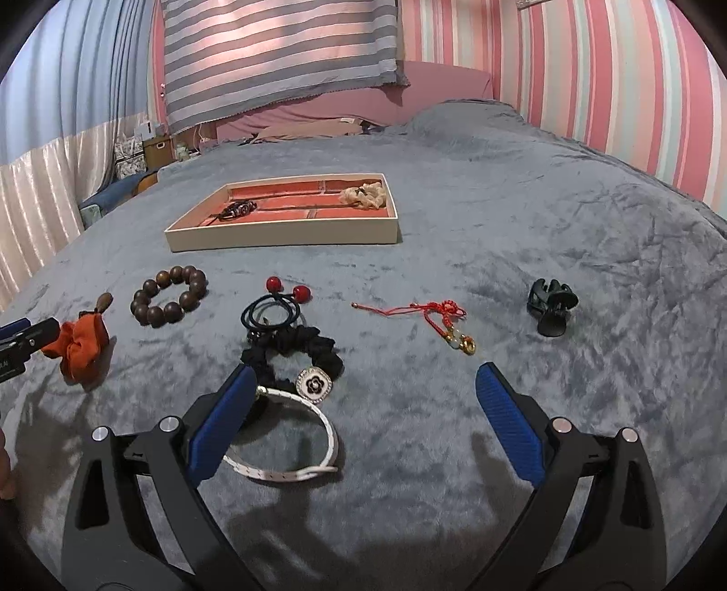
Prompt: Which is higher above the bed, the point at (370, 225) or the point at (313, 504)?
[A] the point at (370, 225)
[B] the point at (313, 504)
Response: A

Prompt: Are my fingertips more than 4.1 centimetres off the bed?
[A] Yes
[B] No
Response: A

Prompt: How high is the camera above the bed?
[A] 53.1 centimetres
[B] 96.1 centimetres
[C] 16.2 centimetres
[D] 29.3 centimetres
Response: C

